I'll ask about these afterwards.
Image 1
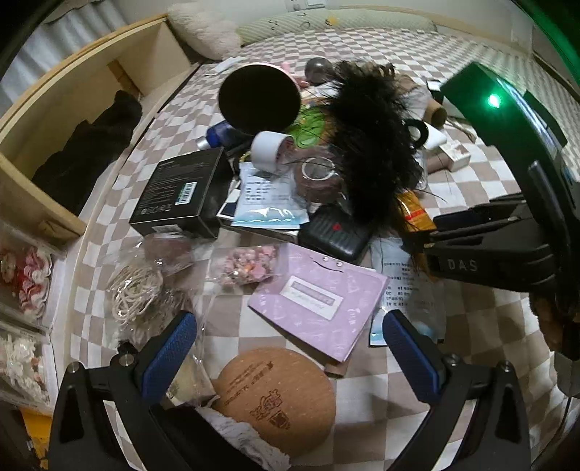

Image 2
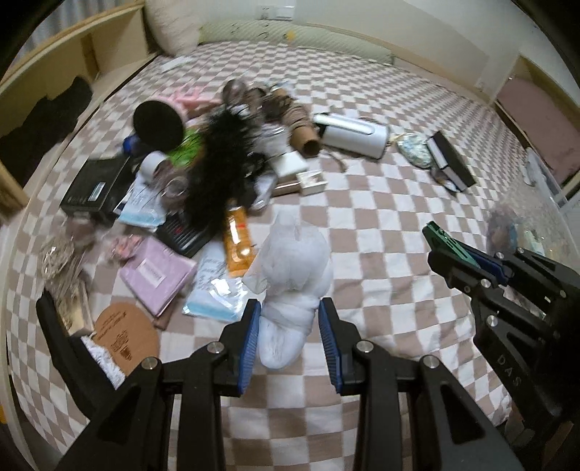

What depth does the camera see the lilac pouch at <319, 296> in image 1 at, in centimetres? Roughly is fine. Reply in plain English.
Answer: Around 16 cm.
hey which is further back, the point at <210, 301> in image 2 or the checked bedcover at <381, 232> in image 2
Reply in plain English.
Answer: Looks like the checked bedcover at <381, 232> in image 2.
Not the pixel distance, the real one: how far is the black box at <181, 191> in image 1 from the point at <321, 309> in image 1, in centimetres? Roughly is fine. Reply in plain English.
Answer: About 18 cm.
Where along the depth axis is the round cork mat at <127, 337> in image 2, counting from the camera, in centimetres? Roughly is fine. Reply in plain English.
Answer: Approximately 19 cm.
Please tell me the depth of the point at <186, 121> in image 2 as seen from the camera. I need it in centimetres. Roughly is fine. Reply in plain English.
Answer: 25 cm, roughly.
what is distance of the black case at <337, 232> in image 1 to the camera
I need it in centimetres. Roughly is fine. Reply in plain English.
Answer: About 18 cm from the camera.
